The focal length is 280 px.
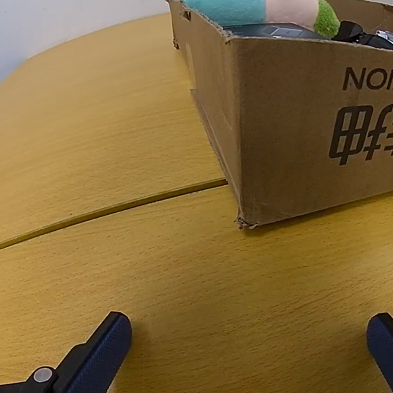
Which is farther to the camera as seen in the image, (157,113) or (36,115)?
(36,115)

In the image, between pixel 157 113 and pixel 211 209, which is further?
pixel 157 113

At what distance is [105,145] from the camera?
0.697 feet

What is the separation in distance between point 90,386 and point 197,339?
4.9 cm

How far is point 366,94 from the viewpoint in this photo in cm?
9.1

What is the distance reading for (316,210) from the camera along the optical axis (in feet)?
0.446

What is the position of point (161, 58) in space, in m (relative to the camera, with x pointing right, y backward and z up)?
(-0.054, -0.349, 0.187)

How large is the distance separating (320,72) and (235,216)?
3.31 inches

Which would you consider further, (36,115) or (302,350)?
(36,115)

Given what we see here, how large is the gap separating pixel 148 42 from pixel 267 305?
1.518 ft

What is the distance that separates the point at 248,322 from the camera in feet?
0.345

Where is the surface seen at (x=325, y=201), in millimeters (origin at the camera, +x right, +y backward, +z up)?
(65, -133, -2)

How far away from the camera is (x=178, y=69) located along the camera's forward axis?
305mm

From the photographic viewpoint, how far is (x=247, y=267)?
12.3 centimetres

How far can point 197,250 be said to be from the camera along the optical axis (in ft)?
0.438

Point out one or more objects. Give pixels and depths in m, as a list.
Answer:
- teal-pink-green plush toy (254, 4): 0.180 m
- yellow wooden table (207, 283): 0.121 m

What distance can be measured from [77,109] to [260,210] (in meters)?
0.240

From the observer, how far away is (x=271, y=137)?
0.103 m
